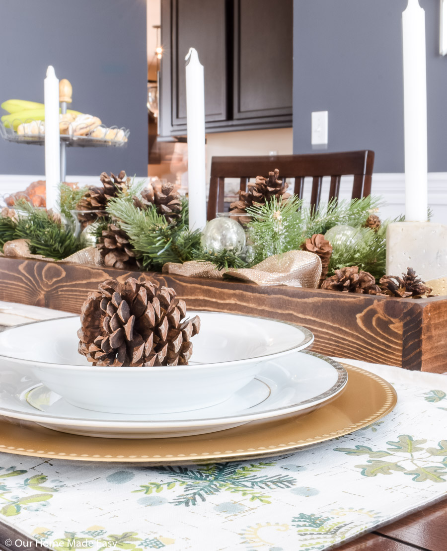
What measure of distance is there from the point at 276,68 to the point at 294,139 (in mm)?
1139

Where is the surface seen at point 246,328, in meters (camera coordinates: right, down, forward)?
(0.02, 0.04, 0.43)

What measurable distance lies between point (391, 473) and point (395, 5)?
93.1 inches

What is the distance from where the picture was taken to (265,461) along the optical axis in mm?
321

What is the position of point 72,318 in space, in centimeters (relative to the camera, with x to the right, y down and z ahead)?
(-12, 3, 45)

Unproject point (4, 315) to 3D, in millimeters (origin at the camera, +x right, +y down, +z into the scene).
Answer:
(-284, 51, 756)

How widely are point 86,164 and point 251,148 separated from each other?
148 centimetres

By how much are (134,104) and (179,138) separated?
90 centimetres

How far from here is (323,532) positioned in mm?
239

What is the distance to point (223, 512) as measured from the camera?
0.85ft

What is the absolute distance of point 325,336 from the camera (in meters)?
0.58

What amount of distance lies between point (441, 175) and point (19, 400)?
2.13 m

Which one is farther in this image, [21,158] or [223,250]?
[21,158]

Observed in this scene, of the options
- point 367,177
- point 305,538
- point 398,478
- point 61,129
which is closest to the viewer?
point 305,538

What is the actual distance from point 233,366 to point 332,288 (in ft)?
1.07

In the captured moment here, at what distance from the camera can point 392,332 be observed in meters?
0.52

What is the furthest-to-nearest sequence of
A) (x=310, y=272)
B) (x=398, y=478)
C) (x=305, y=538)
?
(x=310, y=272) → (x=398, y=478) → (x=305, y=538)

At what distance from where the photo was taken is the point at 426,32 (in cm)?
217

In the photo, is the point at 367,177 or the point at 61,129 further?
the point at 61,129

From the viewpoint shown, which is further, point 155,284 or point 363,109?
point 363,109

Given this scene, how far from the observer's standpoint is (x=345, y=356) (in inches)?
22.3

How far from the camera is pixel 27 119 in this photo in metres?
2.11

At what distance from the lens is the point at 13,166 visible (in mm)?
3227
